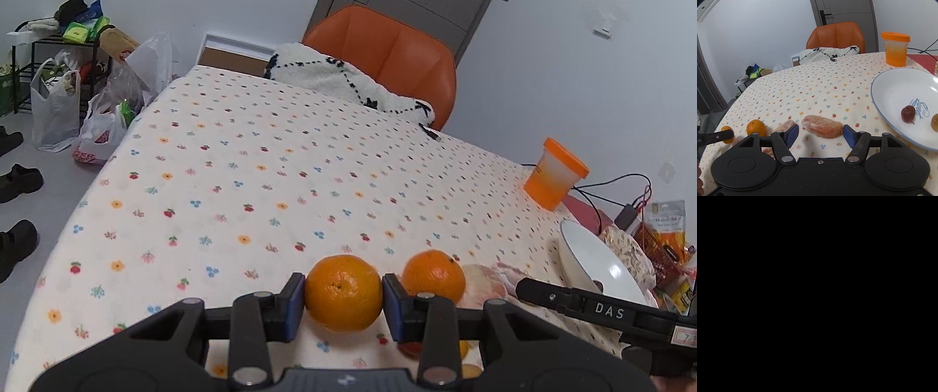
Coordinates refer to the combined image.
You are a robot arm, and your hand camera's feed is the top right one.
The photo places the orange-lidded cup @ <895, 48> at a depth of 26 cm.
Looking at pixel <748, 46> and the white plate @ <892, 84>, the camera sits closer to the white plate @ <892, 84>.
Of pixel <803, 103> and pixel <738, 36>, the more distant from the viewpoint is pixel <738, 36>.
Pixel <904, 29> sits 70 cm from the camera.
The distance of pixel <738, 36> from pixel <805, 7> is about 121 cm.
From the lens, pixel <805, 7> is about 115 cm away.
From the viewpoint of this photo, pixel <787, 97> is 28 cm away.
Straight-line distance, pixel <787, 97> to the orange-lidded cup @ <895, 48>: 35 cm.
